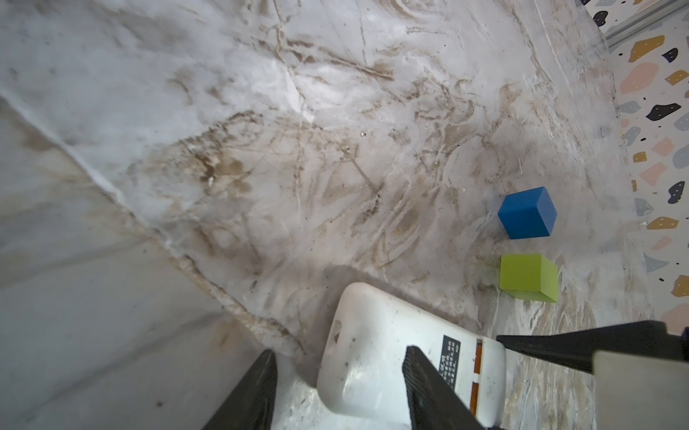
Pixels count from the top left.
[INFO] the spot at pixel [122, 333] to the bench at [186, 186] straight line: 6 cm.
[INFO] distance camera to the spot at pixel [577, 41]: 43 cm.
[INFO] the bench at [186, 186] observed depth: 10 cm.
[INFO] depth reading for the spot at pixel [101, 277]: 9 cm.
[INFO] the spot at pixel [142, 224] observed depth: 9 cm.
